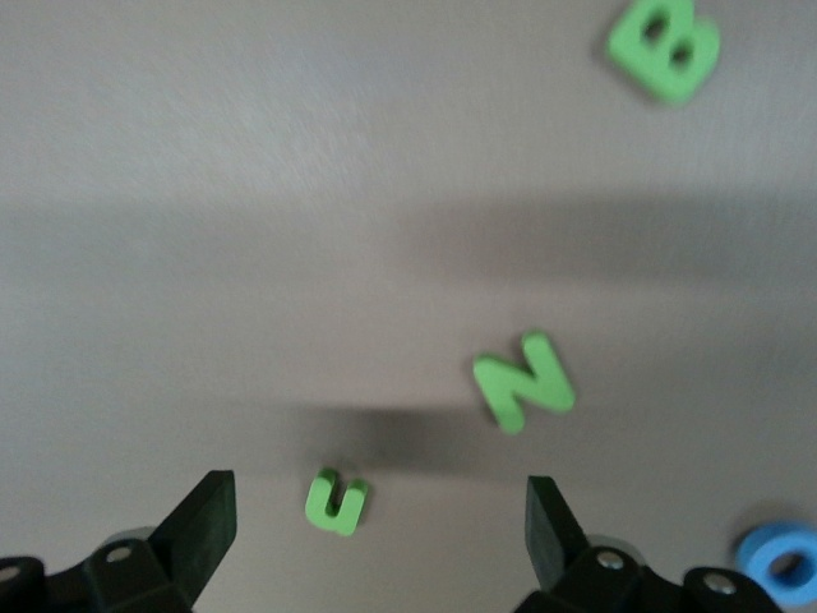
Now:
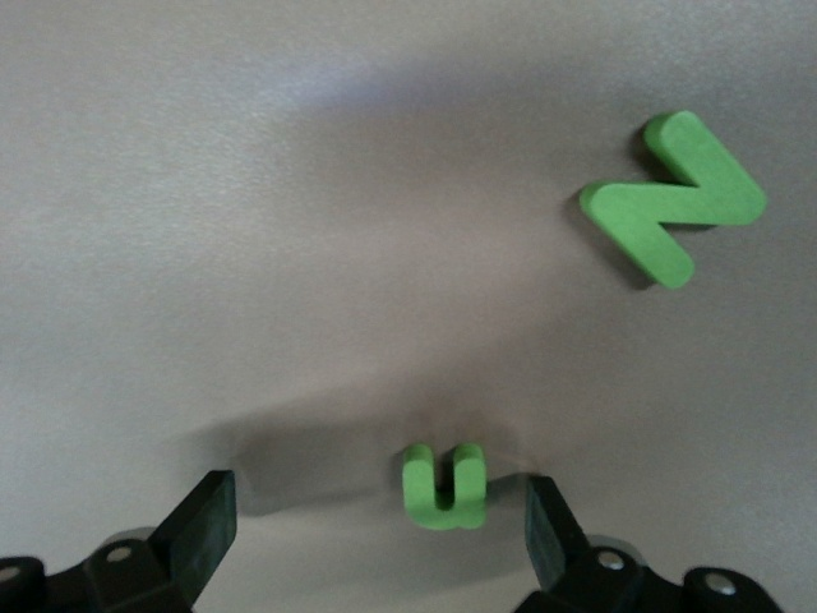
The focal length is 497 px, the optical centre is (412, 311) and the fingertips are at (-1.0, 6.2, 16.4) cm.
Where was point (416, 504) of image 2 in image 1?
[313, 506]
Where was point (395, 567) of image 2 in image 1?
[284, 543]
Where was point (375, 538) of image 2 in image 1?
[278, 521]
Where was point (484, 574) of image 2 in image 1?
[342, 568]
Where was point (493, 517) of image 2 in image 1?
[359, 533]
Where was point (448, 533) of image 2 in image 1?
[328, 532]
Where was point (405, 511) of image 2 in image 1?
[304, 509]
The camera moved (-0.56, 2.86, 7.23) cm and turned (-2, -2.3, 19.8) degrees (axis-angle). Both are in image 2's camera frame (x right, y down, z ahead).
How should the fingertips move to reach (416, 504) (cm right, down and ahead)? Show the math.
In image 1: (313, 506)
Lens distortion: small
Without the rotation = (313, 506) rotated by (2, 2.3, -19.8) degrees = (402, 504)
Shift in x = 402 − 416 = -14 px
Pixels from centre = 402 − 412 = -10 px
Depth = (focal length × move right − pixels from centre × move ahead) ÷ shift = (497 × (-0.56) − (-10) × 7.23) ÷ (-14) = (-278.32 − (-72.3)) ÷ (-14) = -206.02 ÷ (-14) = 14.7 cm
Right of the camera = (x − centre x) × depth ÷ focal length = (416 − 412) × 14.7 ÷ 497 = 0.1 cm
Down from the camera = (y − centre y) × depth ÷ focal length = (504 − 311) × 14.7 ÷ 497 = 5.7 cm
From the fingertips = (right, down, depth) − fingertips = (0.1, 5.7, 14.7) − (-1.0, 6.2, 16.4) = (1.1, -0.5, -1.7) cm
Between the fingers? yes
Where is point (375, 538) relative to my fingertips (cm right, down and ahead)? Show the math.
In image 1: (278, 521)
Lens distortion: small, but the point shifts too little to triangulate reliably
Depth by eye ≈ 15.2 cm
Right of the camera = (x − centre x) × depth ÷ focal length = (375 − 412) × 15.2 ÷ 497 = -1.1 cm
Down from the camera = (y − centre y) × depth ÷ focal length = (538 − 311) × 15.2 ÷ 497 = 6.9 cm
From the fingertips = (right, down, depth) − fingertips = (-1.1, 6.9, 15.2) − (-1.0, 6.2, 16.4) = (-0.1, 0.7, -1.2) cm
Between the fingers? yes
